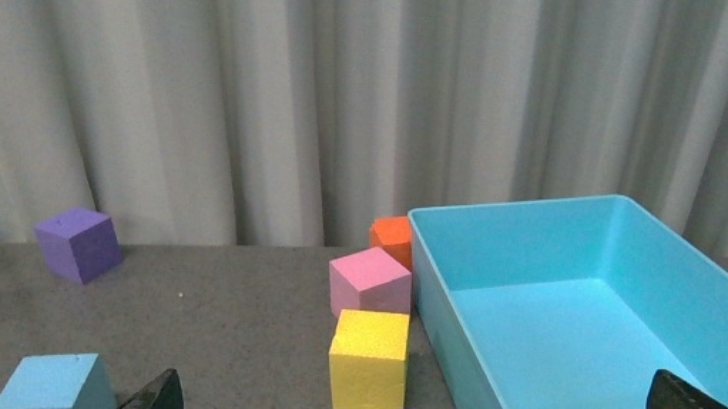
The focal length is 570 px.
Operator question: how far should I jog the arm left/right and up/down to center on the speckled blue block at <53, 396>? Answer in a sentence.
Answer: Lining the jaws up with the speckled blue block at <53, 396> requires a translation of 22.4 centimeters left and 21.6 centimeters down.
Given the gripper's current pointing direction, how far ahead of the fingertips is the speckled blue block at <53, 396>? Answer in a sentence.
Answer: In the gripper's forward direction, the gap from the tips to the speckled blue block at <53, 396> measures 22.0 centimeters.
